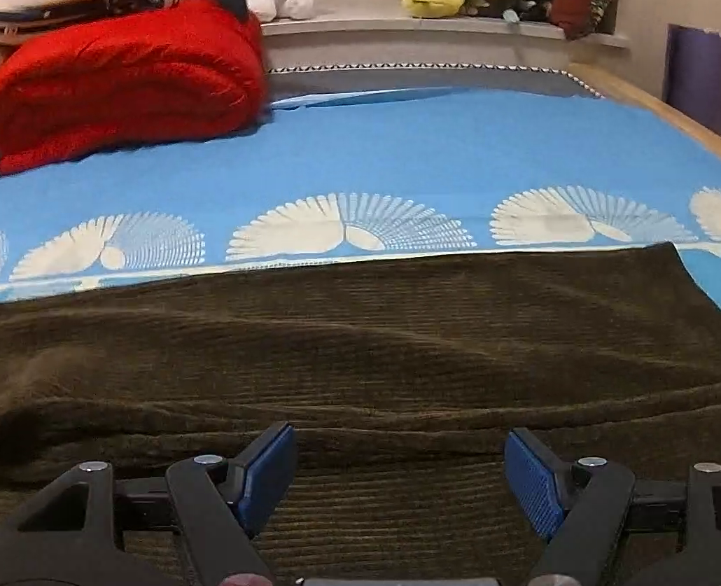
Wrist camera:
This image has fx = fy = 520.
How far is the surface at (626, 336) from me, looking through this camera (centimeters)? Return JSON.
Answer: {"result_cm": 41.6}
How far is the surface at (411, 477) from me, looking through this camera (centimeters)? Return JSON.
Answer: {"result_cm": 31.7}
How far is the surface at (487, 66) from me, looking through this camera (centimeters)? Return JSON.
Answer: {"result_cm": 130.5}
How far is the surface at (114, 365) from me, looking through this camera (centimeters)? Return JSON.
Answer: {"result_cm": 40.6}
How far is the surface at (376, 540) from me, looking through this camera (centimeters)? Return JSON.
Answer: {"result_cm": 28.2}
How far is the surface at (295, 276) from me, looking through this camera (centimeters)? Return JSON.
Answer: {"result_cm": 51.1}
